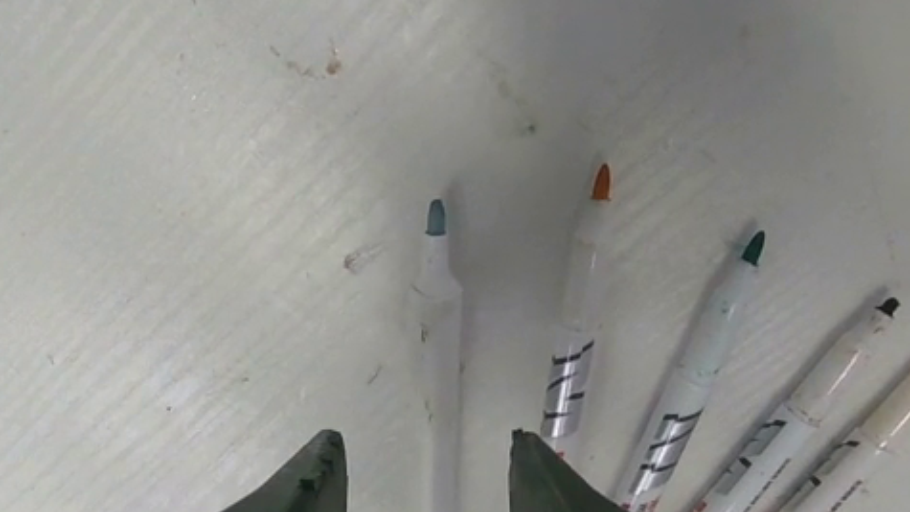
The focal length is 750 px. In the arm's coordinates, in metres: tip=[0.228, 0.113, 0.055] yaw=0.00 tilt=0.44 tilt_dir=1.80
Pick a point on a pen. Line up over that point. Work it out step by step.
Pen: at (864, 453)
Where the gripper would land: (445, 368)
Gap right in the image: about 0.100 m
Gap up in the image: about -0.015 m
Image right, in the arm's axes = (cos(yaw), sin(yaw)) = (cos(0.00), sin(0.00)) = (1.000, 0.000)
Image up, in the arm's axes = (-sin(yaw), cos(yaw)) = (0.000, 1.000)
Move = gap right * image right + gap up * image up = 0.100 * (1.000, 0.000) + (-0.015) * (0.000, 1.000) = (0.100, -0.015) m
Target = tip + move = (0.228, 0.113) + (0.100, -0.015) = (0.328, 0.098) m
Length of the move = sqrt(0.100^2 + (-0.015)^2) = 0.101 m
Lined up before the move (within 0.02 m)? 0.101 >= 0.02, so no
